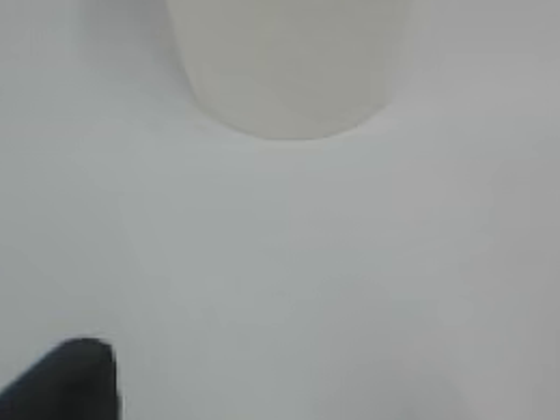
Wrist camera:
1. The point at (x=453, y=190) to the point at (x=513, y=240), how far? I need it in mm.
roughly 19 millimeters
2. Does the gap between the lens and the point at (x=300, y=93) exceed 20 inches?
Nope
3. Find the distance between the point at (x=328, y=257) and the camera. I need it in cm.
I'd estimate 22.8 centimeters.
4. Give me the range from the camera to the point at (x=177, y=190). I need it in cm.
Its depth is about 24.2 centimeters.
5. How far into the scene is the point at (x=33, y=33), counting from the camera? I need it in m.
Roughly 0.280 meters from the viewpoint.
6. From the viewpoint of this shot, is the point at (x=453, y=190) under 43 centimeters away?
Yep
